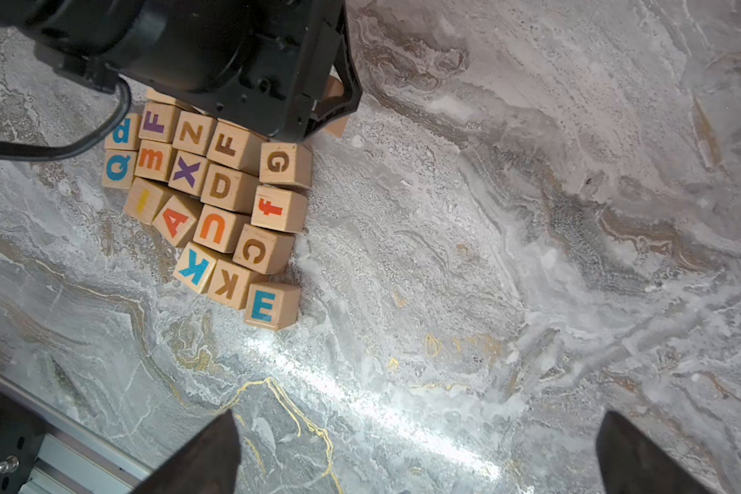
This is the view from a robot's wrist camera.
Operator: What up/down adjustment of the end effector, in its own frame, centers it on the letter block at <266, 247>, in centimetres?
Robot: 5.0 down
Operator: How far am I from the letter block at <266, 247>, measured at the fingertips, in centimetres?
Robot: 21.9
